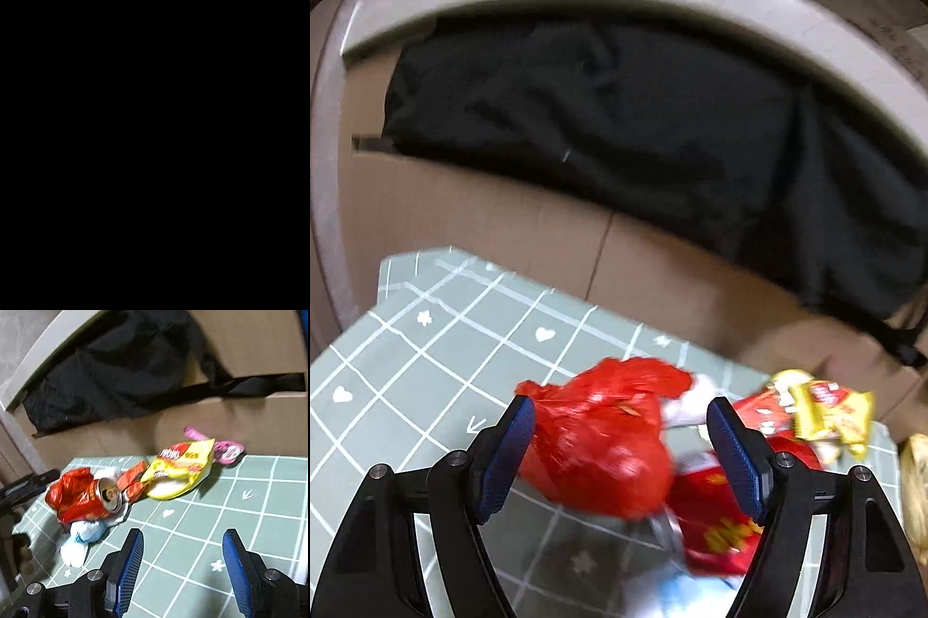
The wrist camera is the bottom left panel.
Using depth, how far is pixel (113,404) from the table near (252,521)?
~27.6 centimeters
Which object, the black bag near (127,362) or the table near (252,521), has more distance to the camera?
The black bag
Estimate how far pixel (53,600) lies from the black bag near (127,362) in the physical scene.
~31.9 centimeters
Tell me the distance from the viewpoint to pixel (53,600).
~6.5 centimeters
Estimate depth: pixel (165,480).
~30.2 centimeters
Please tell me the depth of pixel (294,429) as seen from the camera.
~23.2 centimeters
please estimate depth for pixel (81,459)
~59.3 centimeters
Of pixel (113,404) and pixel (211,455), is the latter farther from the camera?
No
